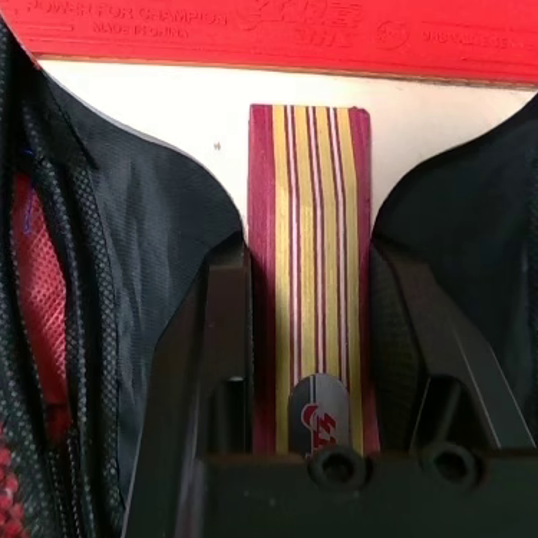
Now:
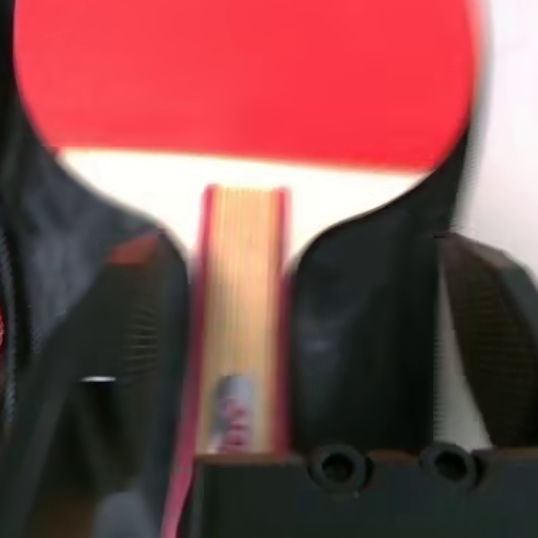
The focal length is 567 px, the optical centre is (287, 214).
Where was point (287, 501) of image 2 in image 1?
on the gripper
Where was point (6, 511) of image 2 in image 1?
on the gripper
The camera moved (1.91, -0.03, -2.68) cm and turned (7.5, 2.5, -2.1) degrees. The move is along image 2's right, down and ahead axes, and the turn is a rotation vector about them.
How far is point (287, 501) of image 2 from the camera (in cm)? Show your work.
In image 1: it moves with the camera, so can't triangulate
Depth ≈ 6.0 cm
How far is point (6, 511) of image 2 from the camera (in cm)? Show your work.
In image 1: it moves with the camera, so can't triangulate
Depth ≈ 6.3 cm
